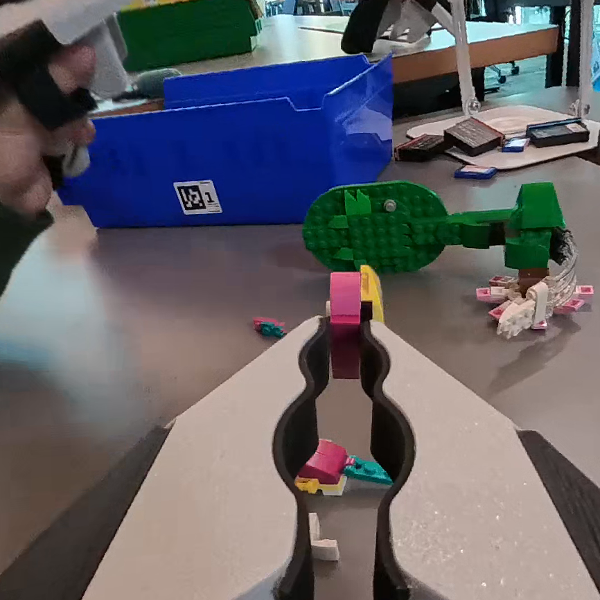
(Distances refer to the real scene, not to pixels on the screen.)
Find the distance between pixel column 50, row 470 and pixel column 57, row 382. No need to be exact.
about 3 inches
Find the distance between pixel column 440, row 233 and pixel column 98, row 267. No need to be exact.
about 12 inches
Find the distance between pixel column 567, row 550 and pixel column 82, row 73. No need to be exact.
about 14 inches
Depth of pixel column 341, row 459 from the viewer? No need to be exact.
about 9 inches
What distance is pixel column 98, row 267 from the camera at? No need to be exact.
about 20 inches
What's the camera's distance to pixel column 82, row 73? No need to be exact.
about 13 inches
